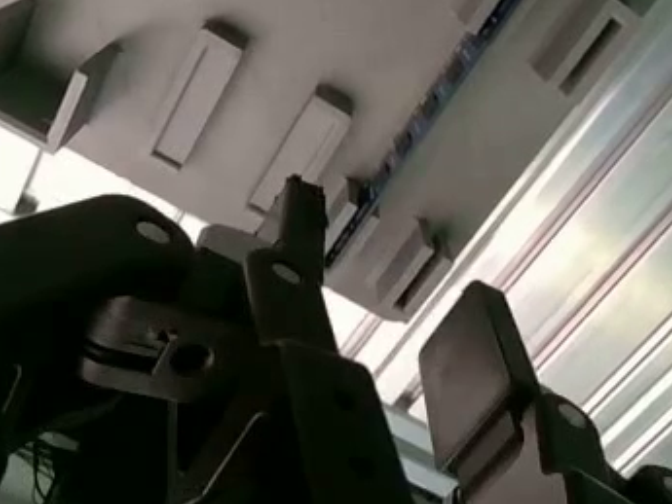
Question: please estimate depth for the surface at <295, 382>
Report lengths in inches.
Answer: 3.5

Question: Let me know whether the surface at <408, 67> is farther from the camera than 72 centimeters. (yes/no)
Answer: No.

